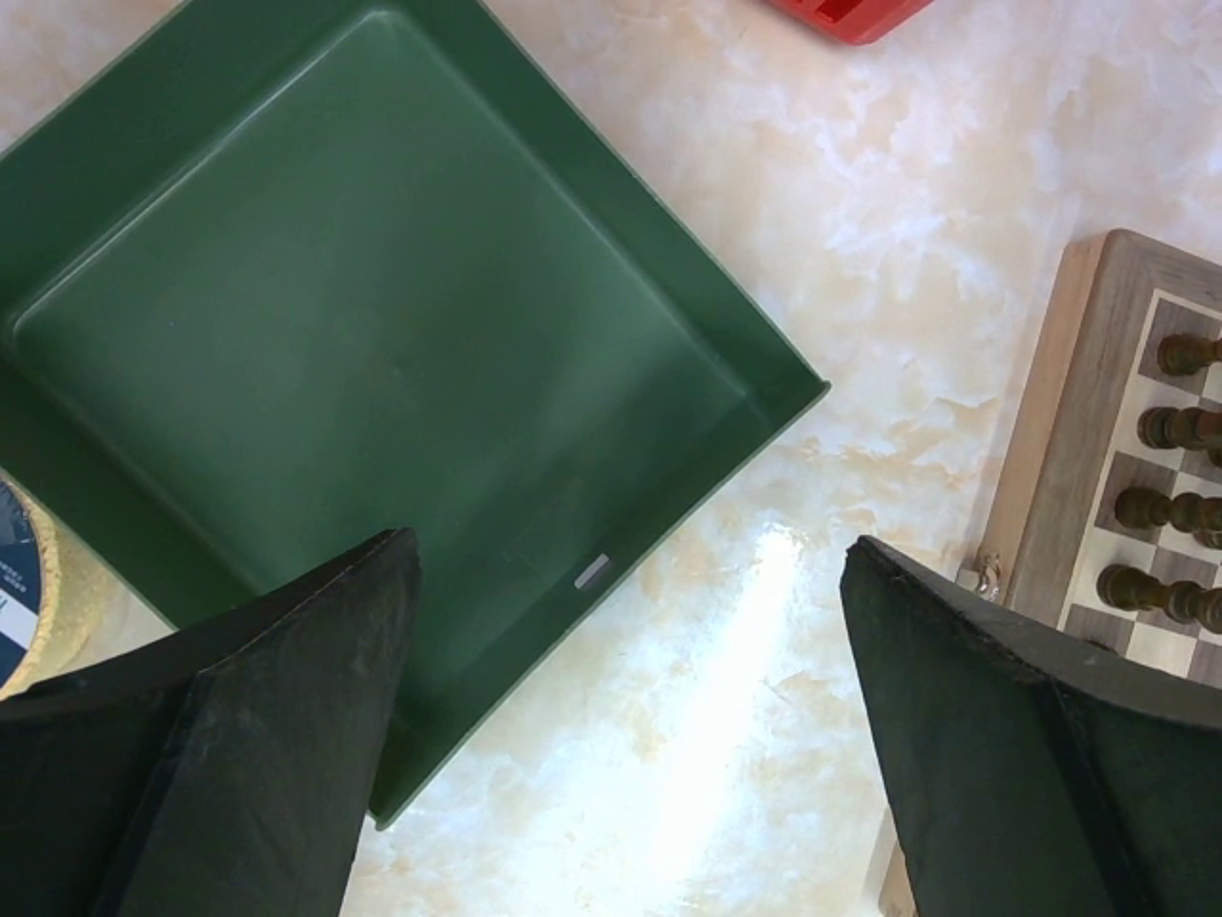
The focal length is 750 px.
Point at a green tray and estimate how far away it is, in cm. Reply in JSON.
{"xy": [337, 287], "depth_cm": 25.9}
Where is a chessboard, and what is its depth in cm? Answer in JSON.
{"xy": [1127, 291], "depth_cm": 28.3}
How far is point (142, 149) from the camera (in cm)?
22.8
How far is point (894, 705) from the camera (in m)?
0.119
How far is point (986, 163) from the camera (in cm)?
29.8
